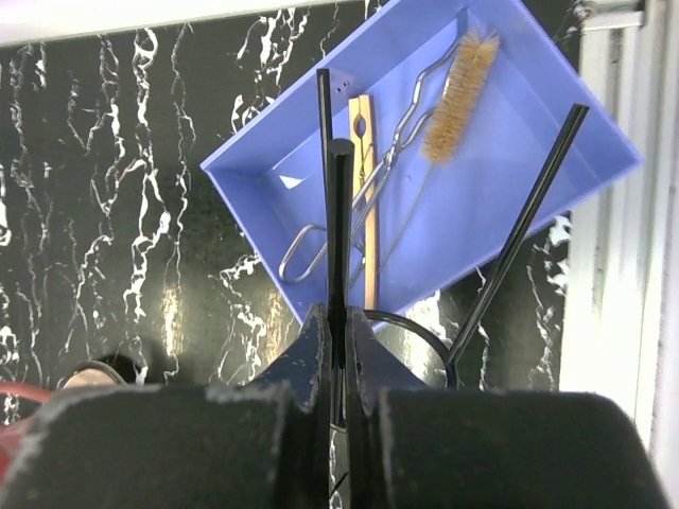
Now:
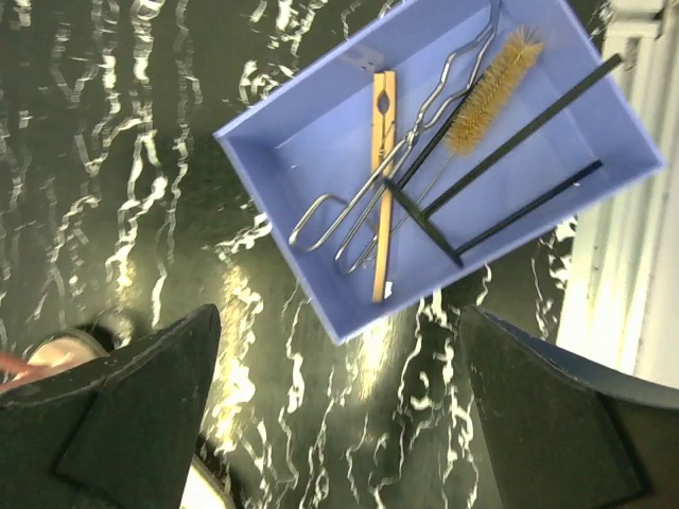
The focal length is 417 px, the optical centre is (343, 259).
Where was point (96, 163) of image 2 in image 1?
[109, 204]
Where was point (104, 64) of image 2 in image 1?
[111, 112]
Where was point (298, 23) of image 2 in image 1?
[279, 55]
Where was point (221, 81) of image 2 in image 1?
[213, 117]
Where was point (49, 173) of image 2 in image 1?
[68, 217]
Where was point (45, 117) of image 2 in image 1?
[62, 166]
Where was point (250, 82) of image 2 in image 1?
[239, 115]
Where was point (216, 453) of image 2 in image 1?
hidden
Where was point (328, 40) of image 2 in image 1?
[308, 68]
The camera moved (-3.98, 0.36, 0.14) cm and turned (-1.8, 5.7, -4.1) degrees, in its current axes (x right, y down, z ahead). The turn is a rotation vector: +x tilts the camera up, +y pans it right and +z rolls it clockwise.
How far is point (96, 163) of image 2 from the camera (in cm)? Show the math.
Match in image 1: (109, 204)
Lens distortion: small
Corrected for the turn = (109, 204) rotated by (1.8, -5.7, 4.1) degrees = (55, 167)
Disparity in x = 55 − 96 = -41 px
Pixels from centre = 55 − 343 = -288 px
Depth = (focal length × move right − pixels from centre × move ahead) ÷ disparity = (417 × (-3.98) − (-288) × 0.14) ÷ (-41) = (-1659.66 − (-40.32)) ÷ (-41) = -1619.34 ÷ (-41) = 39.5 cm
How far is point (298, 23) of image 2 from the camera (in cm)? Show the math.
Match in image 1: (279, 55)
Lens distortion: small
Corrected for the turn = (279, 55) rotated by (1.8, -5.7, 4.1) degrees = (250, 29)
Disparity in x = 250 − 298 = -48 px
Pixels from centre = 250 − 343 = -93 px
Depth = (focal length × move right − pixels from centre × move ahead) ÷ disparity = (417 × (-3.98) − (-93) × 0.14) ÷ (-48) = (-1659.66 − (-13.02)) ÷ (-48) = -1646.64 ÷ (-48) = 34.3 cm
